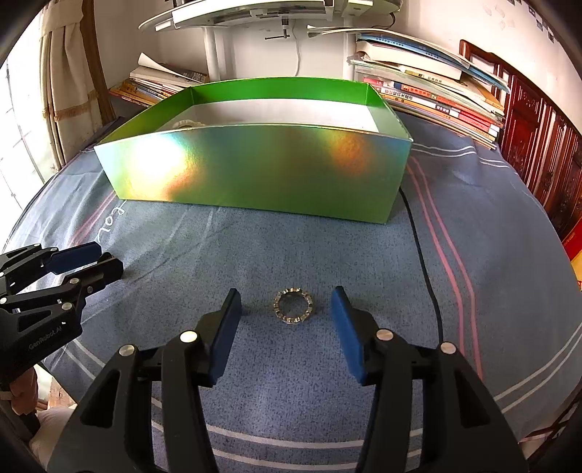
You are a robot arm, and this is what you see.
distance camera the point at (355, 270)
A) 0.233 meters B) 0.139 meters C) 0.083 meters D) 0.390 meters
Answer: B)
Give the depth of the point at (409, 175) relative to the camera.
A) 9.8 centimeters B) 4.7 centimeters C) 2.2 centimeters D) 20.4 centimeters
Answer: D)
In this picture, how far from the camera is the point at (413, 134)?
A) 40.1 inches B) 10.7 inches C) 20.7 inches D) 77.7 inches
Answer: B)
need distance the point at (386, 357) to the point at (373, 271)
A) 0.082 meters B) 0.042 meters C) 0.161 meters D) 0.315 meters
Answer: A)
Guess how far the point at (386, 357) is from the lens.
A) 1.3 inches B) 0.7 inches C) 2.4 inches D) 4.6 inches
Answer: C)
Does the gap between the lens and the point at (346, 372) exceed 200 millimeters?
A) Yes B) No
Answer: B)
